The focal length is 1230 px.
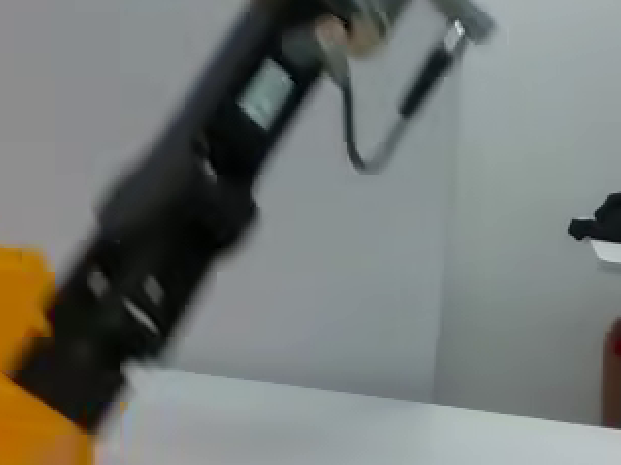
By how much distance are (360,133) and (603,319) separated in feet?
7.216

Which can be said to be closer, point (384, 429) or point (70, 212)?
point (384, 429)

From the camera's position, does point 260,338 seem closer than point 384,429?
No

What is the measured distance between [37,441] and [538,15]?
246.2cm

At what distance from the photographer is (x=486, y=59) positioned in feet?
9.273

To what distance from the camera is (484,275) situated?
292.3 cm

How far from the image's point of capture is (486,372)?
2.963 meters

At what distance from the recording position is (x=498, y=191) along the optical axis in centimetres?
287.9

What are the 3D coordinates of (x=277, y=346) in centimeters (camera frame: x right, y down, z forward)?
(-2.3, 7.8, 85.3)

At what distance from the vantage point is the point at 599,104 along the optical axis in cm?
281.7

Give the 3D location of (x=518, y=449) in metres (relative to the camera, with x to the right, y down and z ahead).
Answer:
(0.122, 0.127, 0.745)

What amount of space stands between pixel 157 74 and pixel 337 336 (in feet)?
0.711

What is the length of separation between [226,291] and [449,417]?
173mm

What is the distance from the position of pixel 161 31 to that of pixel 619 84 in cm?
213.7

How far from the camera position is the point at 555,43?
2.803 m

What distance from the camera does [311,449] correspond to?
2.319 ft

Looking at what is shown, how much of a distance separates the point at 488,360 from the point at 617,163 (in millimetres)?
546

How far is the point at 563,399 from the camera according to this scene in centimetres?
295.5

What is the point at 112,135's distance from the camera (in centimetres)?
84.3

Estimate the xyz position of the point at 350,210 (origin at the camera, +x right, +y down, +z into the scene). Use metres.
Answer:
(0.027, -0.015, 0.832)
